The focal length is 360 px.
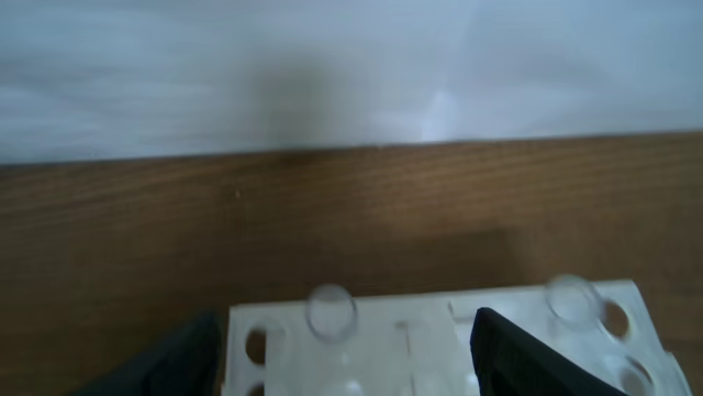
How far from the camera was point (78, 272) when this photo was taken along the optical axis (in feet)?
0.817

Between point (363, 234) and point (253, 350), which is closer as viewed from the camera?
point (253, 350)

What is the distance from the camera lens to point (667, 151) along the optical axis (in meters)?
0.301

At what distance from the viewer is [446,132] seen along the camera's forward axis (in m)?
0.291

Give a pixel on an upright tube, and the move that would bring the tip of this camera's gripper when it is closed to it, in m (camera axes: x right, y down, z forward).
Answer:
[331,311], offset (-0.006, 0.012, 0.055)

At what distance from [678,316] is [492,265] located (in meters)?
0.126

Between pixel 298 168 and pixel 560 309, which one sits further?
pixel 298 168

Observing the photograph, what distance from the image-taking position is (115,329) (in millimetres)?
233

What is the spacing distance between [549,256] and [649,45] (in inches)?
5.91

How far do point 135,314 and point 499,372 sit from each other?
0.793 ft

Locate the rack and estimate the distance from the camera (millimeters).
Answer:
(439, 347), 147 millimeters

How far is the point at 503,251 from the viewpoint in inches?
10.22

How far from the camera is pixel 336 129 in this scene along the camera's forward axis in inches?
10.94

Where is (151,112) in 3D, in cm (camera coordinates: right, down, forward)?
(-13.4, -6.0, 24.6)

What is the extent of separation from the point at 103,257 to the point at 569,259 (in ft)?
1.106

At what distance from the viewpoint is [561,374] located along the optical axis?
2.41 inches

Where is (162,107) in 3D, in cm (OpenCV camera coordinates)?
(-12.5, -6.3, 24.3)

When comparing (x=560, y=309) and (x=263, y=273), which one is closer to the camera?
(x=560, y=309)

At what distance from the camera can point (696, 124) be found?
12.01 inches
